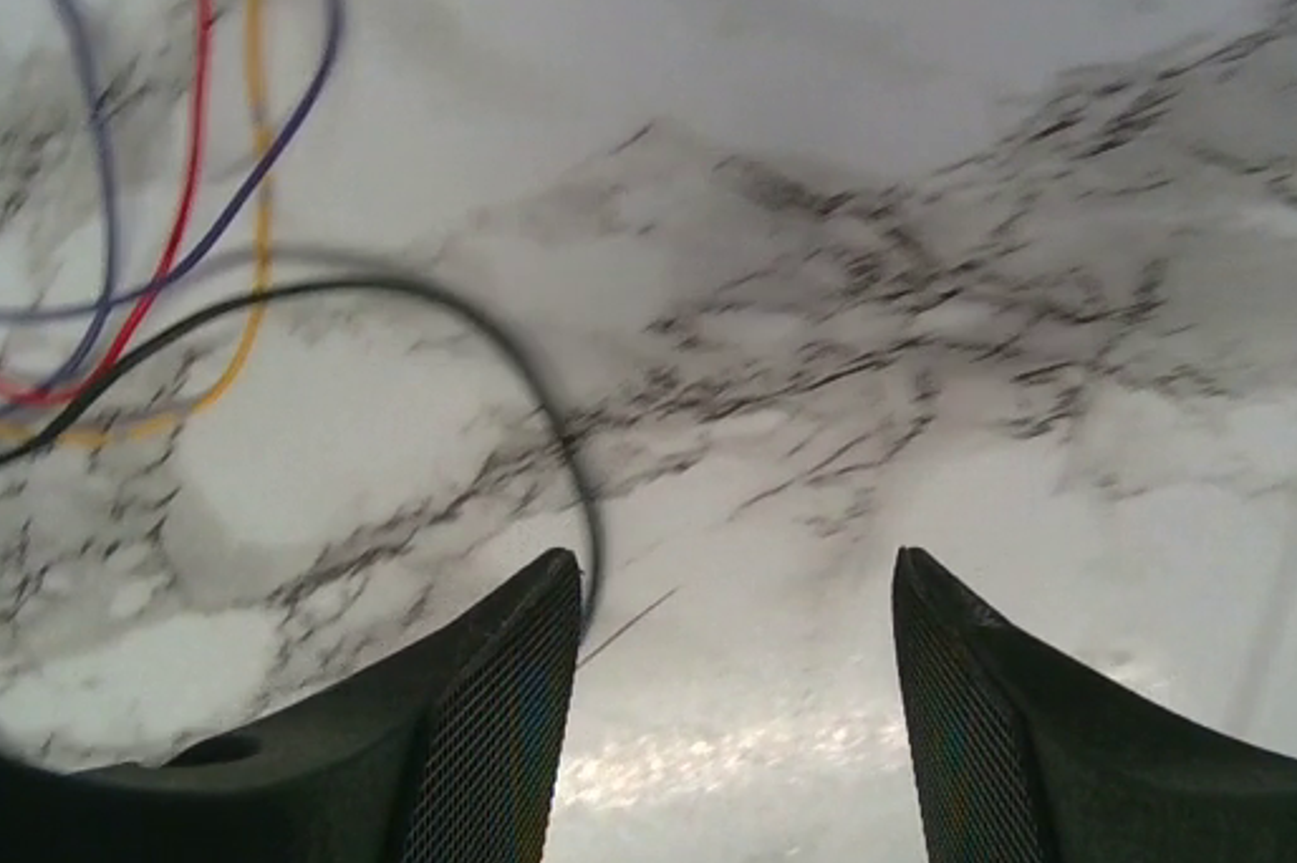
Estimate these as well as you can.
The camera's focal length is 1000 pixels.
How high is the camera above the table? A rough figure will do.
0.18 m
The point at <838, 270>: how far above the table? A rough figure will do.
0.00 m
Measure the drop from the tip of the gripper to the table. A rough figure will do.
0.04 m
